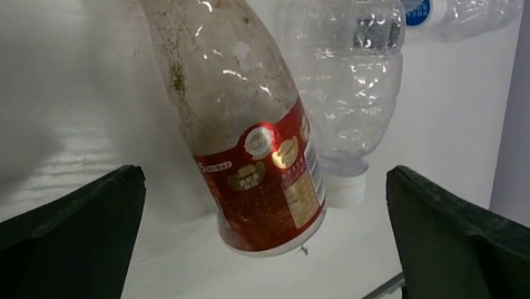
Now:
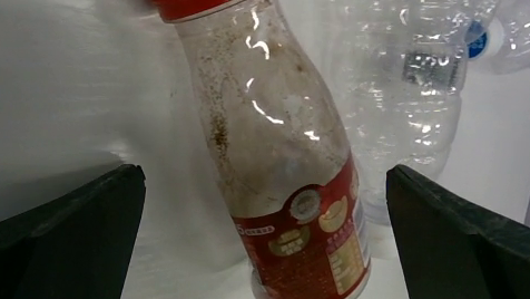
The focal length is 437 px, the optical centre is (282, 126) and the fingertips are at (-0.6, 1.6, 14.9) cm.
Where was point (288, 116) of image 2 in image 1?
[238, 61]
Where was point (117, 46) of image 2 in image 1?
[81, 8]
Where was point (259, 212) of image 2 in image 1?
[217, 149]
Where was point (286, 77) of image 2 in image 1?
[234, 27]
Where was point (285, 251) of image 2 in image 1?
[243, 186]
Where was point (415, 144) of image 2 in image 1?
[362, 97]
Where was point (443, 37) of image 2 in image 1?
out of view
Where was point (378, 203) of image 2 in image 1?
[335, 157]
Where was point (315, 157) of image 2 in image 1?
[264, 99]
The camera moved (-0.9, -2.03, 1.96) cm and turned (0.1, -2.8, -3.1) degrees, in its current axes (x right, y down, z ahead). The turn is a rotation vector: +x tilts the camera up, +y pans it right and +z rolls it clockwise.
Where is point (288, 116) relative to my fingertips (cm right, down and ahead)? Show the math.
In image 1: (238, 61)
Lens distortion: small
Without the rotation = (238, 61) rotated by (-0.1, 2.8, 3.1) degrees = (263, 60)
Parallax in y = 60 − 116 = -56 px
Pixels from centre = 60 − 126 = -66 px
Depth = (focal length × move down − pixels from centre × move ahead) ÷ parallax = (437 × (-2.03) − (-66) × 1.96) ÷ (-56) = (-887.11 − (-129.36)) ÷ (-56) = -757.75 ÷ (-56) = 13.5 cm
Right of the camera = (x − centre x) × depth ÷ focal length = (288 − 282) × 13.5 ÷ 437 = 0.2 cm
Down from the camera = (y − centre y) × depth ÷ focal length = (116 − 126) × 13.5 ÷ 437 = -0.3 cm
From the fingertips = (right, down, depth) − fingertips = (0.2, -0.3, 13.5) − (-0.6, 1.6, 14.9) = (0.8, -1.9, -1.4) cm
Is that point where the fingertips would close? no
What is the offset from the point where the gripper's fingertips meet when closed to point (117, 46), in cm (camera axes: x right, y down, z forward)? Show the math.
In image 1: (81, 8)
Lens distortion: small
Without the rotation = (81, 8) rotated by (-0.1, 2.8, 3.1) degrees = (113, 1)
Parallax in y = 1 − 46 = -45 px
Pixels from centre = 1 − 126 = -125 px
Depth = (focal length × move down − pixels from centre × move ahead) ÷ parallax = (437 × (-2.03) − (-125) × 1.96) ÷ (-45) = (-887.11 − (-245)) ÷ (-45) = -642.11 ÷ (-45) = 14.3 cm
Right of the camera = (x − centre x) × depth ÷ focal length = (117 − 282) × 14.3 ÷ 437 = -5.4 cm
Down from the camera = (y − centre y) × depth ÷ focal length = (46 − 126) × 14.3 ÷ 437 = -2.6 cm
From the fingertips = (right, down, depth) − fingertips = (-5.4, -2.6, 14.3) − (-0.6, 1.6, 14.9) = (-4.8, -4.2, -0.6) cm
Is that point where the fingertips would close? no
